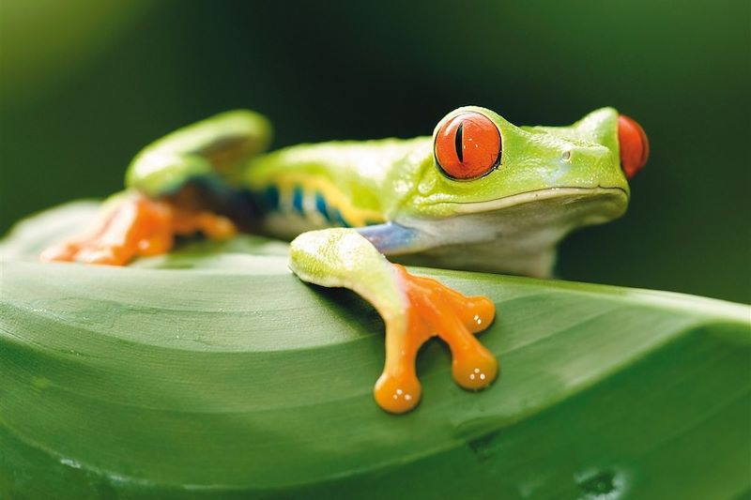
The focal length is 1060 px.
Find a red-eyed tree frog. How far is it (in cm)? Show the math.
Location: (380, 214)
Edge pixels: (42, 256), (624, 209)
Apparent size = sqrt((624 - 42)^2 + (256 - 209)^2) = 584 px
True size: about 5.8 cm
Depth = focal length * true size / apparent size = 1060 * 5.8 / 584 = 10.5 cm
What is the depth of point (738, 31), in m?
0.163
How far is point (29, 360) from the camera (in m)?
0.086
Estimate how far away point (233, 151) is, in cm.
15.0
